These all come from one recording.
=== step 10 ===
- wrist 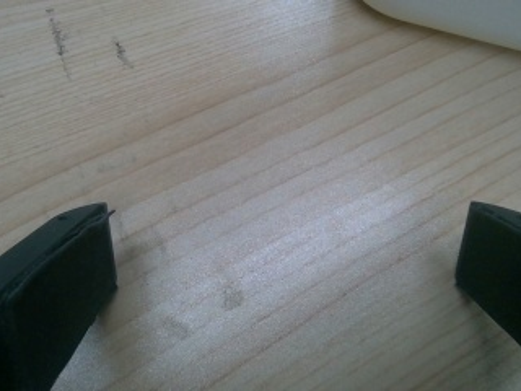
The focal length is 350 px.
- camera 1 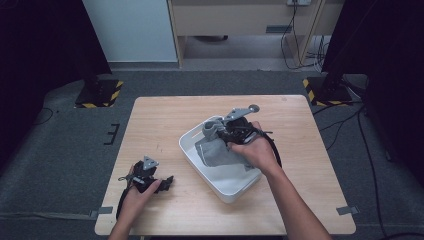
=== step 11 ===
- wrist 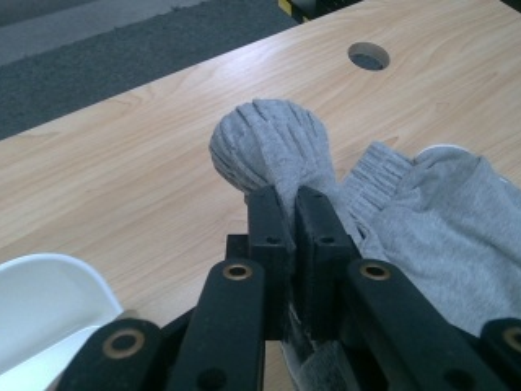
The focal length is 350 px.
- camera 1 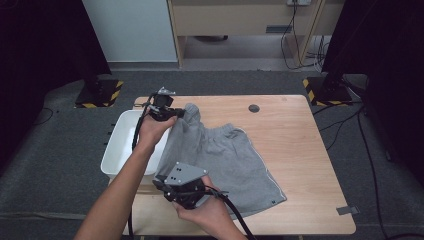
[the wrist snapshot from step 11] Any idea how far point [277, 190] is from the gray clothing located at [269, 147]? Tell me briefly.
approx 0.8 in

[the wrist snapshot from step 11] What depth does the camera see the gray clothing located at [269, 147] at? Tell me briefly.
5.3 in.

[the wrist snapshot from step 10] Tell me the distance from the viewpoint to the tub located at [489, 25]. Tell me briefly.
Its depth is about 5.7 in.

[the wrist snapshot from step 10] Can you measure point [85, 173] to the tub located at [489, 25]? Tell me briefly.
Roughly 6.5 in in a straight line.

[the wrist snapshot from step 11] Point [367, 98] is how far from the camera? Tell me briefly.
I'd say 14.7 in.

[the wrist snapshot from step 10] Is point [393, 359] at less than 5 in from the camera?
Yep.

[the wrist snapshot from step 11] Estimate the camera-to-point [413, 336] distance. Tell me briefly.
Maybe 2.2 in.

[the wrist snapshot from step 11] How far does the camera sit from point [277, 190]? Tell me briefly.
Around 4.8 in.

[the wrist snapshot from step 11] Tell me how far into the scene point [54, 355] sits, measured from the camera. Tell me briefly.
It's about 8.8 in away.

